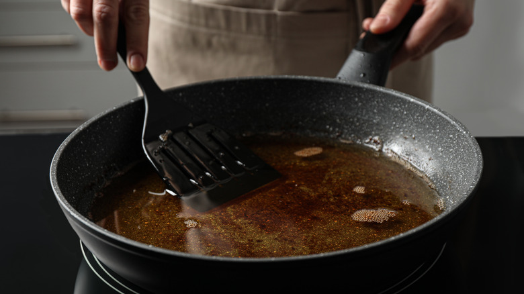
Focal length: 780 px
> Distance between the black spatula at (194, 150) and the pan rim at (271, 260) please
20.0 cm
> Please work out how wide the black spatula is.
7.8 cm
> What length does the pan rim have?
25.3 cm
